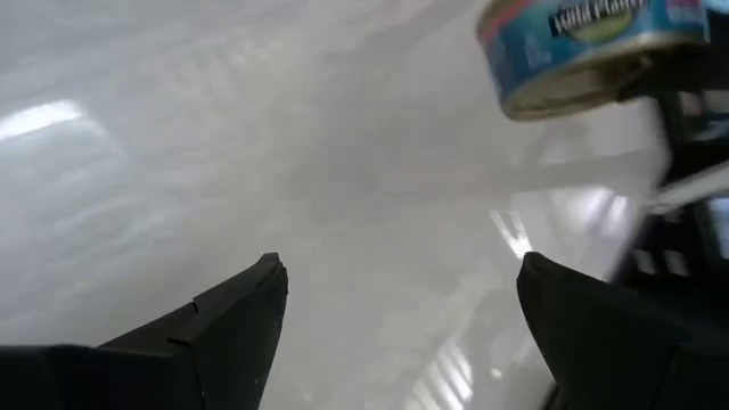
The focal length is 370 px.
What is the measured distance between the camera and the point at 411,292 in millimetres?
224

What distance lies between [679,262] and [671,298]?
0.07 metres

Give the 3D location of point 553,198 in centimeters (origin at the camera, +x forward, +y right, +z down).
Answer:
(32.7, 16.5, -0.9)

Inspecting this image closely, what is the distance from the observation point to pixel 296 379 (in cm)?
17.6

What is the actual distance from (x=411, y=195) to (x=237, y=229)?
109 mm

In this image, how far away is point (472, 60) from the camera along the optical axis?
275 millimetres

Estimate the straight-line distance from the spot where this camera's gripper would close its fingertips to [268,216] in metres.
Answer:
0.09

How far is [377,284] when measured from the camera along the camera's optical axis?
8.24 inches

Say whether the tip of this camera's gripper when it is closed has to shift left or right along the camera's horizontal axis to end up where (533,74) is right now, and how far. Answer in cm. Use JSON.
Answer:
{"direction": "right", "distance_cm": 5.9}

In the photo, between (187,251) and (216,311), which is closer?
(216,311)

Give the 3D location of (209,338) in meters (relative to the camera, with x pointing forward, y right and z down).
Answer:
(0.064, -0.028, 0.023)

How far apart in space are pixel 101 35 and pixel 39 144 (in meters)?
0.05

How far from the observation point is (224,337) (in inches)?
2.72

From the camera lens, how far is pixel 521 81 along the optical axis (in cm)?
15.6

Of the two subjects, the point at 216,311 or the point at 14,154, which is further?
the point at 14,154

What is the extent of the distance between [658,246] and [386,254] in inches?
22.67

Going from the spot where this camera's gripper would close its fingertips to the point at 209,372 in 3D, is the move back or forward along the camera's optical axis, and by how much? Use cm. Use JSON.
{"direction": "back", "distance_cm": 4.6}

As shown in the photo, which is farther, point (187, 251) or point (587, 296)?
point (187, 251)

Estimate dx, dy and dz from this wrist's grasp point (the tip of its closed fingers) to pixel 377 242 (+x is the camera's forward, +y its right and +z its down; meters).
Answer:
(0.102, -0.005, 0.000)

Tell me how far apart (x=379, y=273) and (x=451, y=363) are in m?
0.09

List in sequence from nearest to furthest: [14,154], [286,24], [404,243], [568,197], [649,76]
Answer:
[14,154], [649,76], [286,24], [404,243], [568,197]

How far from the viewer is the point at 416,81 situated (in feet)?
0.78

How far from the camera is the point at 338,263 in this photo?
0.20 m

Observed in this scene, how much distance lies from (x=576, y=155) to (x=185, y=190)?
1.146ft

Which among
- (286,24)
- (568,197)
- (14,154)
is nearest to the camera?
(14,154)

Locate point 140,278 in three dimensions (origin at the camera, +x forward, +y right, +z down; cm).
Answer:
(14.1, -8.8, 2.7)

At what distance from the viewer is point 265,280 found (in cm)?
8.7
